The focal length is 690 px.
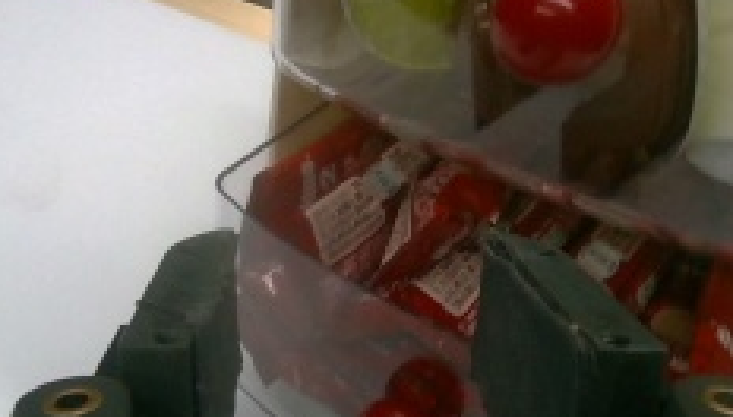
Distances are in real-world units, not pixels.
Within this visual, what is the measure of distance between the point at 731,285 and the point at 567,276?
6.8 centimetres

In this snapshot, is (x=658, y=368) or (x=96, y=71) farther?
(x=96, y=71)

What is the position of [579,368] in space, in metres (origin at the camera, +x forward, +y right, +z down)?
(0.073, 0.022, 0.017)

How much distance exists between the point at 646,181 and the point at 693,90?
0.021 meters

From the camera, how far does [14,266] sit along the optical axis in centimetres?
23.1

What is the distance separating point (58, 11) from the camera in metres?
0.396

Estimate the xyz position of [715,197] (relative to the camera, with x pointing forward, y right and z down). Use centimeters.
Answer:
(12.7, 6.1, -0.2)

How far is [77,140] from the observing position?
29.6cm

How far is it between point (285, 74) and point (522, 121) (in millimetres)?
53

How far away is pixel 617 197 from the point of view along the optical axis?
0.418ft

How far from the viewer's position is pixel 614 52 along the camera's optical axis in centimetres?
10.9

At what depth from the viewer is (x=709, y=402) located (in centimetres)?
7.0

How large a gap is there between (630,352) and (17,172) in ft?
0.870

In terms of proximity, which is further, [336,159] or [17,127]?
[17,127]

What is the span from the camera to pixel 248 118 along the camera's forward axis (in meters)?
0.334

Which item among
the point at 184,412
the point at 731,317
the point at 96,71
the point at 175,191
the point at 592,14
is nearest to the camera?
the point at 184,412

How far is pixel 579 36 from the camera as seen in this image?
9.6cm

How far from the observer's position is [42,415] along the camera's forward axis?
0.062m

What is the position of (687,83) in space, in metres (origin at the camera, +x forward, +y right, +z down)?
(0.109, 0.047, -0.019)

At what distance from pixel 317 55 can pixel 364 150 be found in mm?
32

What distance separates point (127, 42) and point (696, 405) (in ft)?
1.202

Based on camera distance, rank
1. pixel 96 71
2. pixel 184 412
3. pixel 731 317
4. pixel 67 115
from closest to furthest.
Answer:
pixel 184 412
pixel 731 317
pixel 67 115
pixel 96 71

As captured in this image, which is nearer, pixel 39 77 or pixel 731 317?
pixel 731 317
